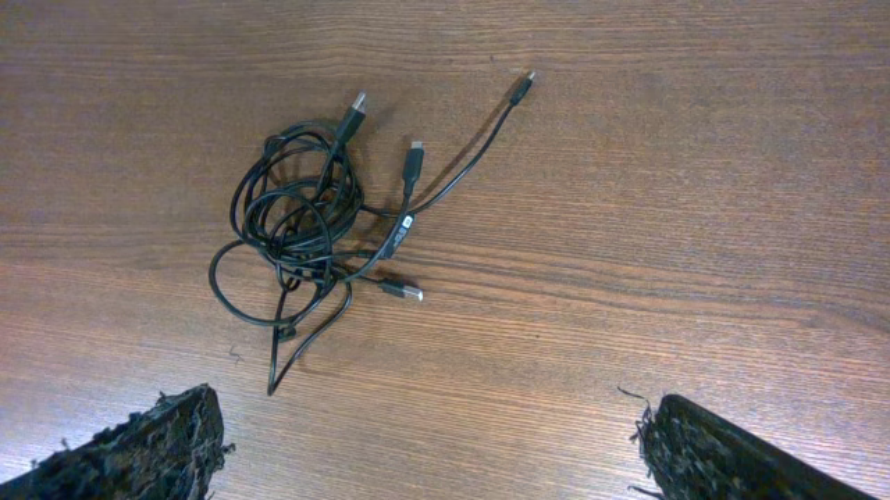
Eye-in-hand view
Question: In order to align with the small plug seen at (394, 286), should the arm translate left or right?
Answer: left

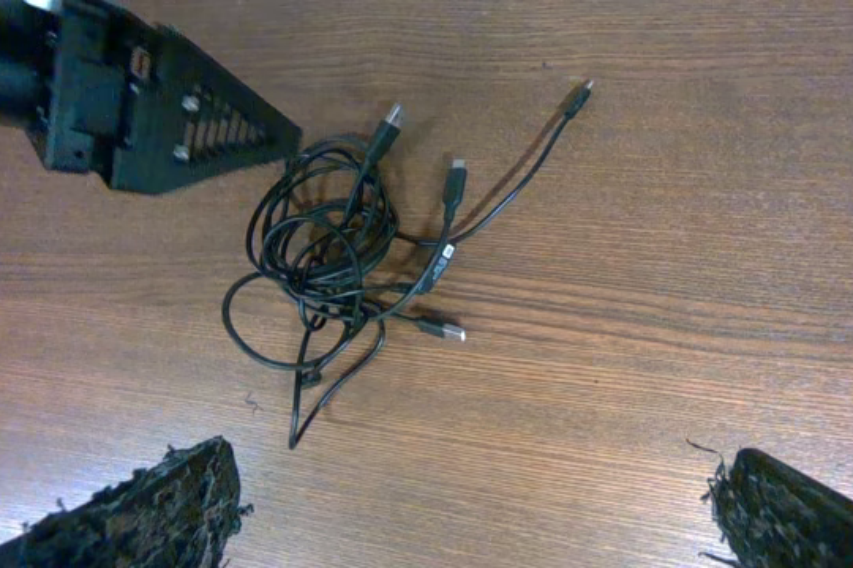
Question: In order to align with the small plug seen at (583, 93), should the arm translate left or right?
Answer: right

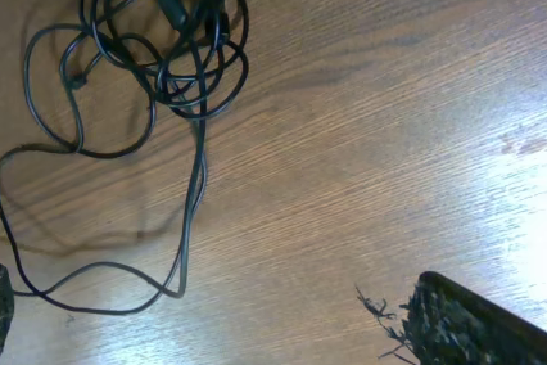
Question: In order to align with the small plug seen at (170, 1), should the arm translate left or right?
Answer: left

